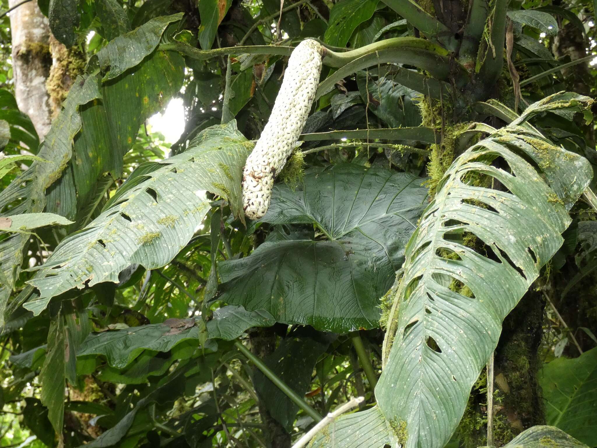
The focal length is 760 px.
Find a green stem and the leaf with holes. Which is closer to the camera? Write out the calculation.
Green stem: at (395, 55), depth ≈ 103.2 cm
Leaf with holes: at (148, 216), depth ≈ 85.5 cm
Comparison: 85.5 < 103.2
Answer: leaf with holes
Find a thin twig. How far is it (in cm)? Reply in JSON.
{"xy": [372, 145], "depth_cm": 115.5}
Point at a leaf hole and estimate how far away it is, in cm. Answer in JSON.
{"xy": [479, 204], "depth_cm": 102.0}
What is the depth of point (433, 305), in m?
0.759
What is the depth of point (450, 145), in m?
1.102
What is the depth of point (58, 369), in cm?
133.9
